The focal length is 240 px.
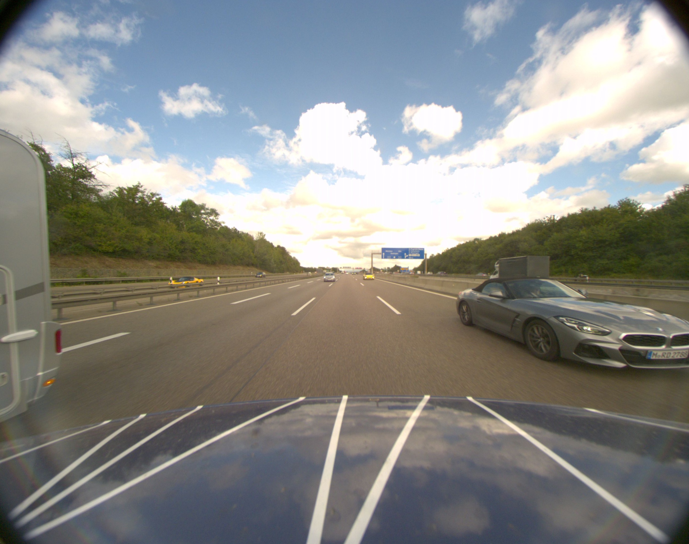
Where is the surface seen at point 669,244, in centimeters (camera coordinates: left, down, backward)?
(-5146, -476, -3846)

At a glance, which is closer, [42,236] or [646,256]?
[42,236]

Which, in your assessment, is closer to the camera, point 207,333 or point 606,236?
point 207,333

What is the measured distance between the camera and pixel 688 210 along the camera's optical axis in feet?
131

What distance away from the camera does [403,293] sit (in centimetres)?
1849

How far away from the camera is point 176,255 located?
41.7m

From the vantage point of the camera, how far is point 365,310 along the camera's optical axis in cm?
1049

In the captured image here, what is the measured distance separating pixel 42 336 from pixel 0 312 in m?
0.36

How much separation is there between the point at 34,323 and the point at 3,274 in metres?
0.48

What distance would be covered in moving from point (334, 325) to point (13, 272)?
6.46m

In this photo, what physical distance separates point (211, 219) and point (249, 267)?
53.2 ft

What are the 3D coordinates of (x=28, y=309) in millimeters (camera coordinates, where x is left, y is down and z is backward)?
(2753, 302, -2100)

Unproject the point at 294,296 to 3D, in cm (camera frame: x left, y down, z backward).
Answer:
(354, 148, -1659)

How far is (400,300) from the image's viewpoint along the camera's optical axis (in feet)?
46.0

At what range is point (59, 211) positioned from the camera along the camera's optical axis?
2368mm

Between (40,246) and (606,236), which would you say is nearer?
(40,246)

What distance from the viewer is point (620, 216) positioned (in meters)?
54.7

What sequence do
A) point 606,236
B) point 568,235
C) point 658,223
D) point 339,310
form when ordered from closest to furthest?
1. point 339,310
2. point 658,223
3. point 606,236
4. point 568,235

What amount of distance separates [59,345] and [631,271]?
2630 inches

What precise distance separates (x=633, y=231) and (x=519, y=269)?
40.6 metres

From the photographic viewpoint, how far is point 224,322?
824 cm

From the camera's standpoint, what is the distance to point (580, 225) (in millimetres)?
58764

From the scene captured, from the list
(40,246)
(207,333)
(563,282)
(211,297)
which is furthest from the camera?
(563,282)
